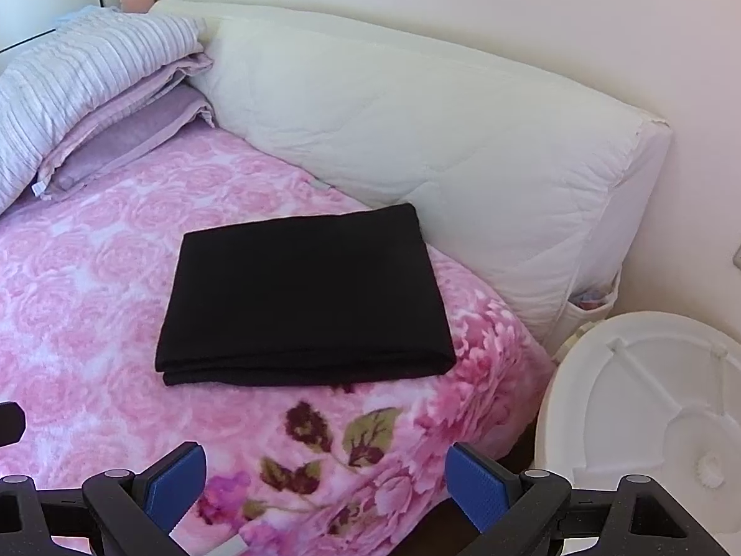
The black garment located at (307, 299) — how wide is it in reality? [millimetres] 332
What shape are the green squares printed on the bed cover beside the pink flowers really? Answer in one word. Leaves
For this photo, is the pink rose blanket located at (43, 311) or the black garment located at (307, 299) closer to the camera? black garment
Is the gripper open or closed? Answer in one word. Open
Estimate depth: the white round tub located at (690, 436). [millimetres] 422
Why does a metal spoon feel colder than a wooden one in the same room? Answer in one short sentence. Metal conducts heat away from your hand faster than wood does.
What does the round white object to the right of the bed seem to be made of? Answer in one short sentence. It seems to be made of plastic.
